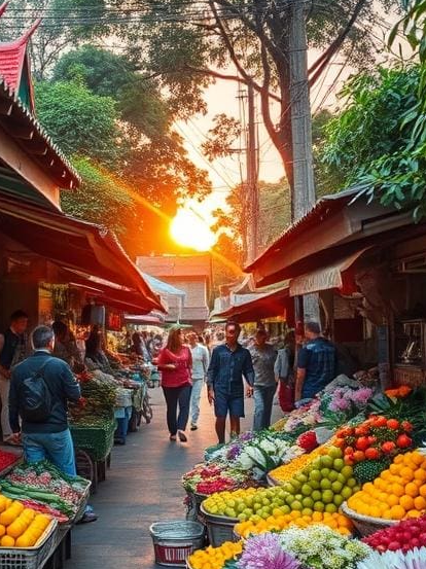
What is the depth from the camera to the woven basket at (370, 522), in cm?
553.5
